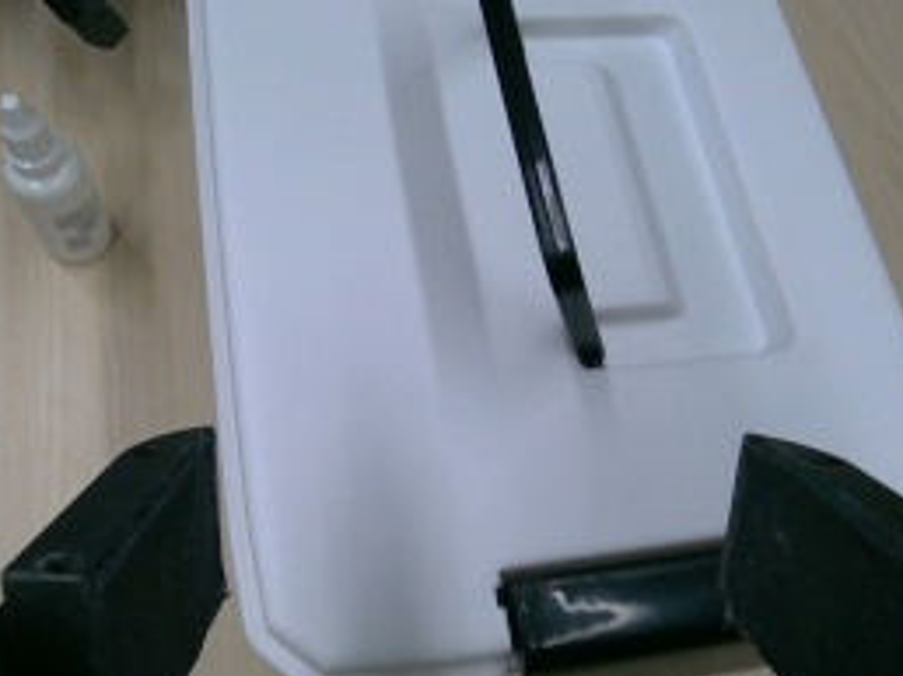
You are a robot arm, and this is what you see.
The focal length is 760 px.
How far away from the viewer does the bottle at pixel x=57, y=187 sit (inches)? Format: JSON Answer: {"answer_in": 11.4}
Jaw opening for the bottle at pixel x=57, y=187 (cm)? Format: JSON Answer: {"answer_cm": 2.9}
